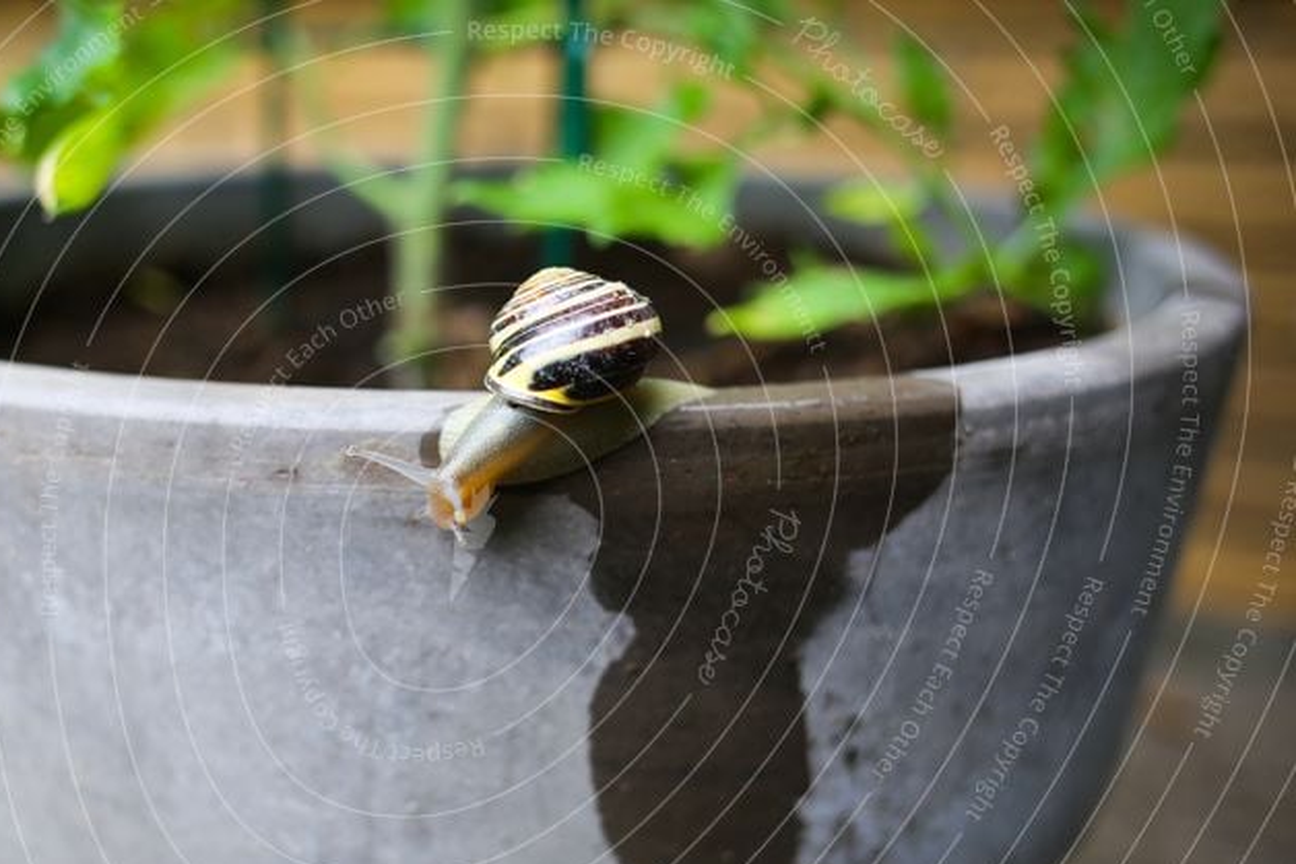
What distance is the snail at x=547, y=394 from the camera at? approx. 303mm
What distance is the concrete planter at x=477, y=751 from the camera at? approx. 315mm
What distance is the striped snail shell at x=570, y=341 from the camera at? approx. 303mm
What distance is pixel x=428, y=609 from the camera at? approx. 307mm
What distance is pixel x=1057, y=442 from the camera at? approx. 320mm
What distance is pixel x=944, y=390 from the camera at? approx. 312mm
